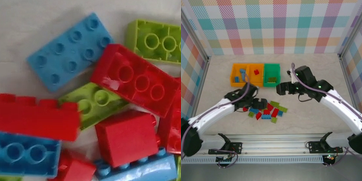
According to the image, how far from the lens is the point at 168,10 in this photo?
9.10 inches

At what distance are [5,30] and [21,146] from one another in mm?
89

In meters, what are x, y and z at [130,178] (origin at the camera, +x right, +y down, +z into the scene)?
(0.030, 0.066, 0.193)

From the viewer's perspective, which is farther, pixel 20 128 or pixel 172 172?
pixel 172 172

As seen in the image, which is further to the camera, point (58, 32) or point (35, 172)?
point (58, 32)

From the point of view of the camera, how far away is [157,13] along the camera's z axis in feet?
0.751

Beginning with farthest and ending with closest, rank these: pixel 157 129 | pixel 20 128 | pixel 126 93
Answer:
pixel 157 129
pixel 126 93
pixel 20 128

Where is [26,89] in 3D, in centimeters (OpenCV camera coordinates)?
(-5.0, -0.1, 20.1)

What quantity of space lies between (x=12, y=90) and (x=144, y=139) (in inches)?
4.24

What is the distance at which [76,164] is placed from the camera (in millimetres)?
181

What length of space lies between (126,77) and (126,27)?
58mm

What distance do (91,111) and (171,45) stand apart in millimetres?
88

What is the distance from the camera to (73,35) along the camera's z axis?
0.190 metres

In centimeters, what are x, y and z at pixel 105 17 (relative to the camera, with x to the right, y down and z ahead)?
(1.3, -6.2, 21.6)

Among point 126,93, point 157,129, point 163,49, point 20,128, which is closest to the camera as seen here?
point 20,128

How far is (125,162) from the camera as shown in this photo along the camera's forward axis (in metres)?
0.191

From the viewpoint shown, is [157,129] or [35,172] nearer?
[35,172]

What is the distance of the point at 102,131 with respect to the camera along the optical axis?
0.195 m

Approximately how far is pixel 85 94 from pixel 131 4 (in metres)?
0.090

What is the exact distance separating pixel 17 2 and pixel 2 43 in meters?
0.034

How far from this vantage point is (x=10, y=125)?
16.6 centimetres

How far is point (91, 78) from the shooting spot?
0.189m

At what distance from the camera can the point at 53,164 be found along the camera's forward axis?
0.185 meters
